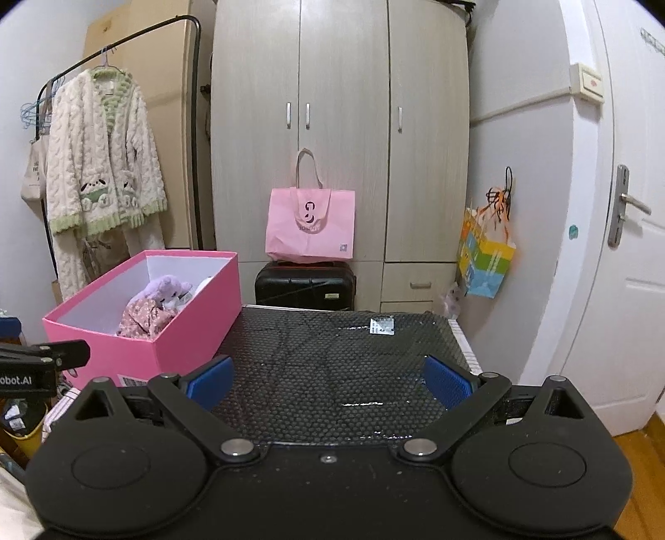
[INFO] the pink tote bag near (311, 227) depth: 109.7 cm.
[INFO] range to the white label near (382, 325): 51.5 cm.
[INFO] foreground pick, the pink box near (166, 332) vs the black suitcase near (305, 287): The pink box.
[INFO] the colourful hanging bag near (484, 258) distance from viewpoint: 85.3 cm.
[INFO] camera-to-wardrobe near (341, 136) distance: 108.6 cm.
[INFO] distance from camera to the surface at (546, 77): 53.2 cm.
